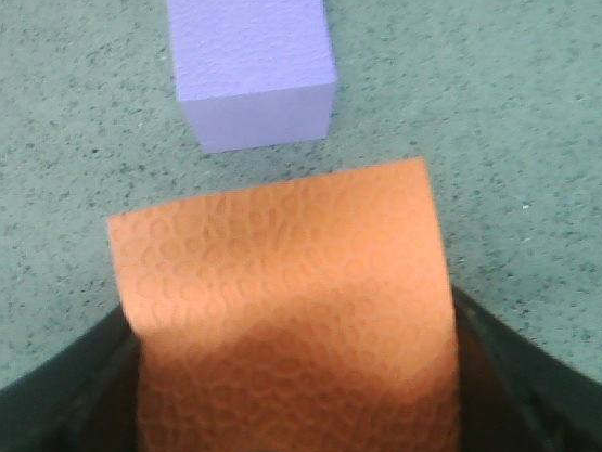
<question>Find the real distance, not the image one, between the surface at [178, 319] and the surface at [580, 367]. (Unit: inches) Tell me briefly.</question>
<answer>The distance is about 8.0 in.</answer>
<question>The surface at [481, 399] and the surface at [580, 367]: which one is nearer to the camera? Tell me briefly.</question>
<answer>That's the surface at [481, 399].</answer>
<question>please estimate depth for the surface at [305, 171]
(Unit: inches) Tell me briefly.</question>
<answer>9.9 in.</answer>
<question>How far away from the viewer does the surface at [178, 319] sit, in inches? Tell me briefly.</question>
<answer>Around 3.8 in.</answer>
